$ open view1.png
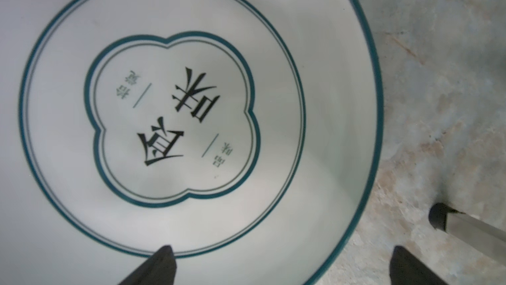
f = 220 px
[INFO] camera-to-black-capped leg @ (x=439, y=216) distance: 0.143 m
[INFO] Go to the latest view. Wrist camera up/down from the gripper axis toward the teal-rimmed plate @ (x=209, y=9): up
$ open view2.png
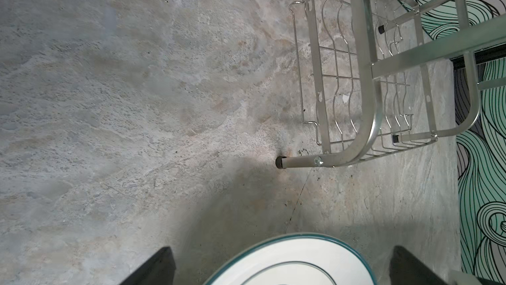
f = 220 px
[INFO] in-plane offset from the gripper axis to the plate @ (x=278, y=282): 0.002 m to the left, 0.122 m down
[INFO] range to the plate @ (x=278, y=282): 0.205 m
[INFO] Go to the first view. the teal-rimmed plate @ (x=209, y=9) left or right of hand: left
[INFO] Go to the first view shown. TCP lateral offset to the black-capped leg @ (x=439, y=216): 0.101 m to the right
